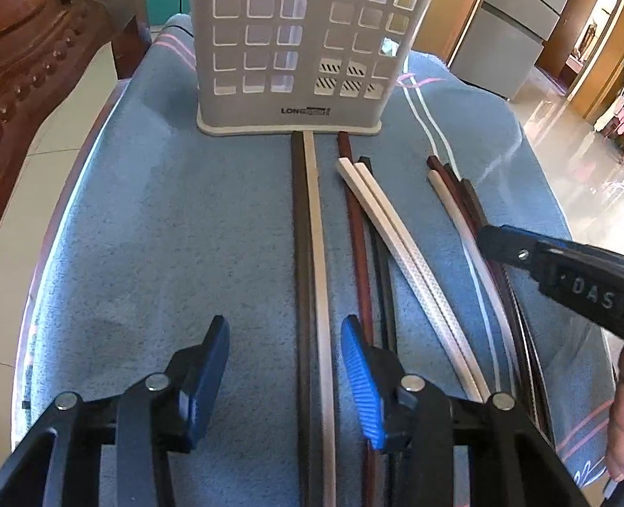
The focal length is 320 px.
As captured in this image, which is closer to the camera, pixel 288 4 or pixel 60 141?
pixel 288 4

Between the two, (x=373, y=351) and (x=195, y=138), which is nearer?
(x=373, y=351)

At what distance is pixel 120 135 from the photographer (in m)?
0.15

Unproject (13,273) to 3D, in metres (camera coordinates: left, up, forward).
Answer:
(0.678, -0.054, 0.473)

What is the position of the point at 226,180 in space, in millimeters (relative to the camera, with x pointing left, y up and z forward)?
(49, 42, 174)

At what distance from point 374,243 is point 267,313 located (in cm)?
7.1

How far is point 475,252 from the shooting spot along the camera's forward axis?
18.1cm

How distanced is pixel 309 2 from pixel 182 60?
0.13 metres

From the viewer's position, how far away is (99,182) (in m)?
0.13

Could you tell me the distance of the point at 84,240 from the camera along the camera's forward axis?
117mm

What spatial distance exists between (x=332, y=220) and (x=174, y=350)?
106 millimetres

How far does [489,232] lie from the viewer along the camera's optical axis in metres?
0.16

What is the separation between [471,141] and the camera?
237 millimetres

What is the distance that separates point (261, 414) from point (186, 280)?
70 millimetres

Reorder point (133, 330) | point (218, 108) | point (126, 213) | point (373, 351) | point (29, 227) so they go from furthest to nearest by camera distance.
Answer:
1. point (29, 227)
2. point (218, 108)
3. point (126, 213)
4. point (133, 330)
5. point (373, 351)

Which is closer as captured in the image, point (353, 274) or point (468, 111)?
point (353, 274)

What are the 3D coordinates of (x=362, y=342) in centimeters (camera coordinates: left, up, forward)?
(-1.8, -3.1, 10.5)

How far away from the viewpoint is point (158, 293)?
132 mm

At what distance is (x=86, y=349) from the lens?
4.00 inches

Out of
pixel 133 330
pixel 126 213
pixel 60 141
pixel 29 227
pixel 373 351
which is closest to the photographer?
pixel 373 351

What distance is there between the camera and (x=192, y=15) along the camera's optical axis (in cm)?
12.2

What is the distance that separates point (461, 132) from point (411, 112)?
4.8 centimetres

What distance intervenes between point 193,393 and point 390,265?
0.12 m
